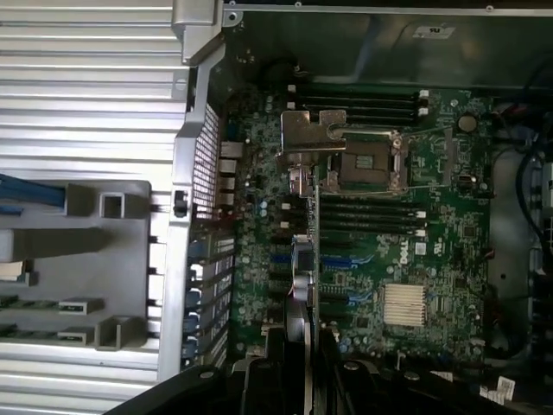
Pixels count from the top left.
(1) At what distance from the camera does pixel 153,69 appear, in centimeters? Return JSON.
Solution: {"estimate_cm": 43.3}
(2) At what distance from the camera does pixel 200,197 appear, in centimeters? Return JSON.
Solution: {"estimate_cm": 28.5}
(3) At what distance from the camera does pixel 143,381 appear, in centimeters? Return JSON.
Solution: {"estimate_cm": 41.1}
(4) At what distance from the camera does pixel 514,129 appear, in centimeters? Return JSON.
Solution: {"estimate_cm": 37.9}
